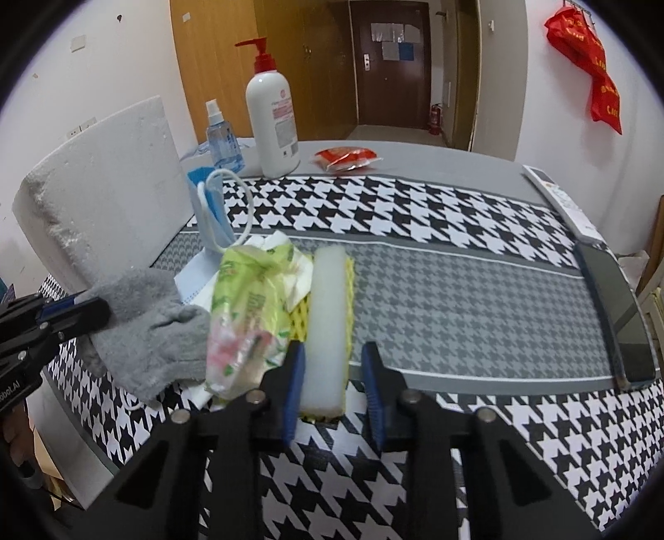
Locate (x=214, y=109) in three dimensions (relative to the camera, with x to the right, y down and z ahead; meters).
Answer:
(-0.175, -0.256, 0.282)

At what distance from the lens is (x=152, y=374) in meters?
0.113

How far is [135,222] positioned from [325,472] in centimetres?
25.6

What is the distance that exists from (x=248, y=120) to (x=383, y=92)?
102.72 inches

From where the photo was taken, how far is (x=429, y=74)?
7.788 feet

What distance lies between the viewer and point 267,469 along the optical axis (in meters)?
0.100

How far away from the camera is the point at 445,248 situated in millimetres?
195

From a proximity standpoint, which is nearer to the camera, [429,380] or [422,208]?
[429,380]

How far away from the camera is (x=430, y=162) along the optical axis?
32.2cm

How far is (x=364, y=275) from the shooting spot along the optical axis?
18.2cm

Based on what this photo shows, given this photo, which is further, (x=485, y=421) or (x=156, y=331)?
(x=156, y=331)

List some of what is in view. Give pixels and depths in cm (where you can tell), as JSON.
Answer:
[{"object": "remote", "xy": [560, 199]}, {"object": "houndstooth mat", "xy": [456, 298], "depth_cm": 16.1}, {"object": "lotion pump bottle", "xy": [273, 121], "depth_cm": 25.8}, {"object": "small spray bottle", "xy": [223, 136], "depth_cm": 31.5}, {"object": "dark phone", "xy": [618, 315]}, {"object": "red packet", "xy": [347, 157], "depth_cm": 28.9}]

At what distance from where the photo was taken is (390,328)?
0.151m

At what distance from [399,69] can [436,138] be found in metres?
1.134

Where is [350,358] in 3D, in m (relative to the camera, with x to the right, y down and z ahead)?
(0.010, 0.043, 0.141)

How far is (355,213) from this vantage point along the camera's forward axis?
0.239 meters

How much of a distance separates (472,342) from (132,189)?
1.007 feet

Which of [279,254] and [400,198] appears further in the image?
[400,198]
